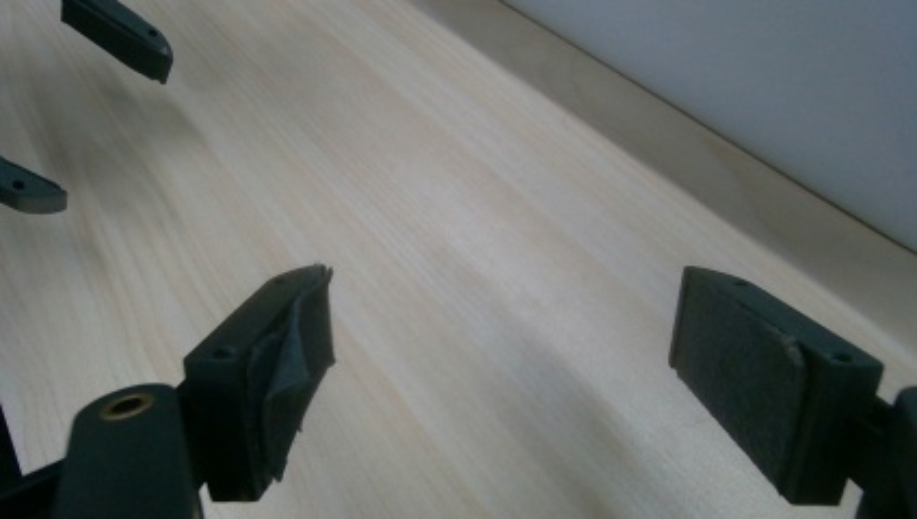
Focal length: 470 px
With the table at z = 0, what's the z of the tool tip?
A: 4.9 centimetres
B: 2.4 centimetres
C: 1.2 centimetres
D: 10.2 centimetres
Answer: A
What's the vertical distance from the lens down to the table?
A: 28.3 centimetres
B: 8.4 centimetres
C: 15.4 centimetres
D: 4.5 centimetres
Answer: C
